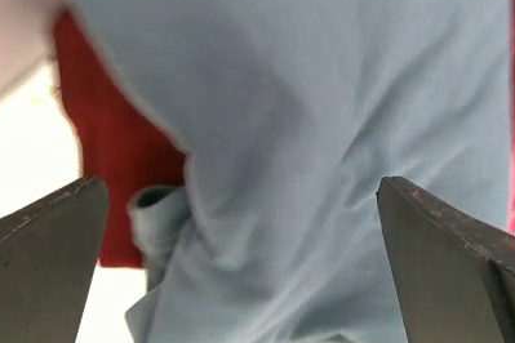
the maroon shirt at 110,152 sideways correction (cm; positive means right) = -6.8
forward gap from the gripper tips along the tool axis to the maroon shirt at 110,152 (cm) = 6.7
